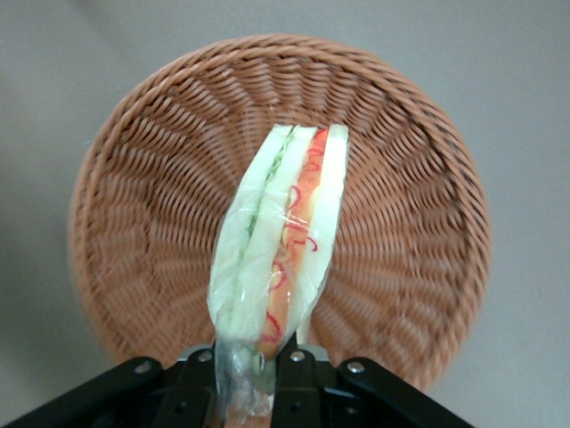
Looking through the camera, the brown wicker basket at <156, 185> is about 28 centimetres away.
